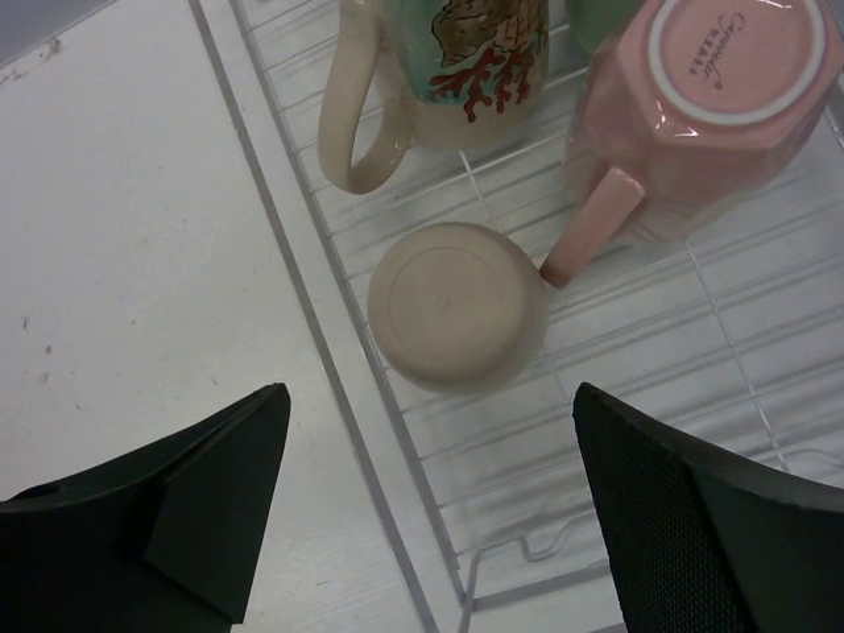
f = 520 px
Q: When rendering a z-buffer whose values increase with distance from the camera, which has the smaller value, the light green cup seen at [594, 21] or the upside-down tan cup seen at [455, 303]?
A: The upside-down tan cup.
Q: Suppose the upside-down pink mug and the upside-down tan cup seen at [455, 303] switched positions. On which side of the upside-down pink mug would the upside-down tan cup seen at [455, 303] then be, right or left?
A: Right.
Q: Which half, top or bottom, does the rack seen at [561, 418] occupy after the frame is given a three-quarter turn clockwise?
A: Top.
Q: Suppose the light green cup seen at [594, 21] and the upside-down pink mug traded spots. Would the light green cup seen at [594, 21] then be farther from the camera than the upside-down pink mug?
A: No.
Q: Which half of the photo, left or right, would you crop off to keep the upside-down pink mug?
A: Left.
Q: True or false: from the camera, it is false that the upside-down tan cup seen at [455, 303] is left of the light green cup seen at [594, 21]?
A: False.
